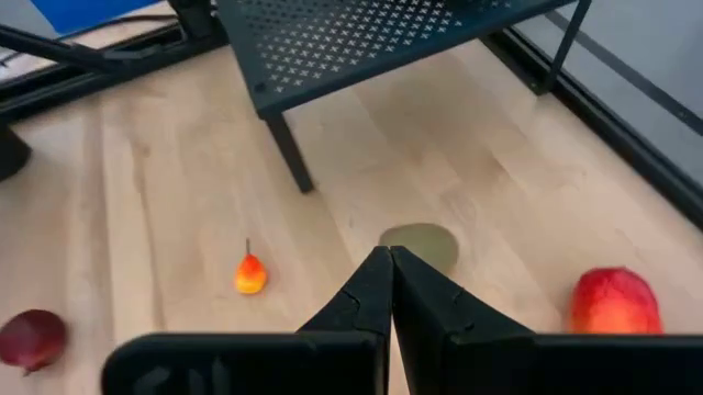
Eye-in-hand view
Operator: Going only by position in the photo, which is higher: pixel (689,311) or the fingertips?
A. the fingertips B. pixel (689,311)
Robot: A.
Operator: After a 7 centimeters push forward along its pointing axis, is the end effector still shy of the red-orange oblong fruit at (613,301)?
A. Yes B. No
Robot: A.
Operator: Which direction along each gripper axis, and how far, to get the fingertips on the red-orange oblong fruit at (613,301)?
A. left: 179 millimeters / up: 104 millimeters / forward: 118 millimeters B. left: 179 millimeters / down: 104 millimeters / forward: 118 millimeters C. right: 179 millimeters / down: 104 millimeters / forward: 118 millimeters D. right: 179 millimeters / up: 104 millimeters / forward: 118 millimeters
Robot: C.
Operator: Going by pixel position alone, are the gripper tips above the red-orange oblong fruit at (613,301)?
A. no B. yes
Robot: B.
